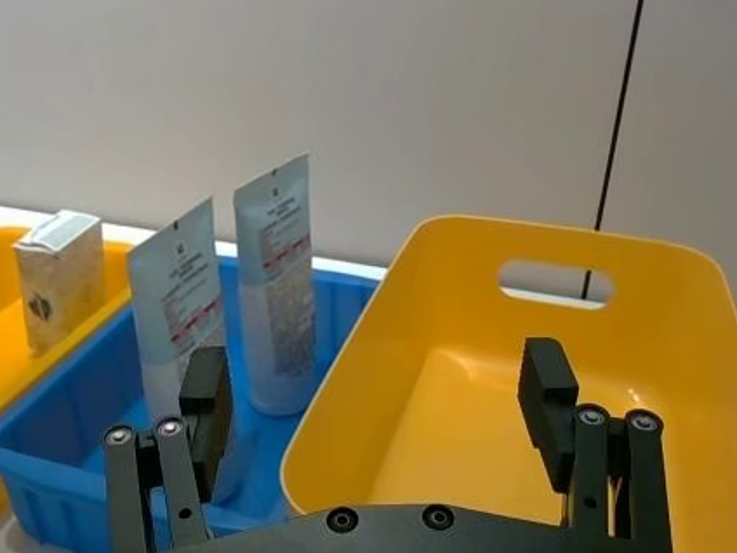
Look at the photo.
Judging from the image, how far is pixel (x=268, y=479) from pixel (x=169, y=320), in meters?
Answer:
Roughly 0.137 m in a straight line.
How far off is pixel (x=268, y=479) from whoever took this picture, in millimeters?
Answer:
Estimated at 414 mm.
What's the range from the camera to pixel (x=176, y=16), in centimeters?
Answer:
60.6 cm or so.
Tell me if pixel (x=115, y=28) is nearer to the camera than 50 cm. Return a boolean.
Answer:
False
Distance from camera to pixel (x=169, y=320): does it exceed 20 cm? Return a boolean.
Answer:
True
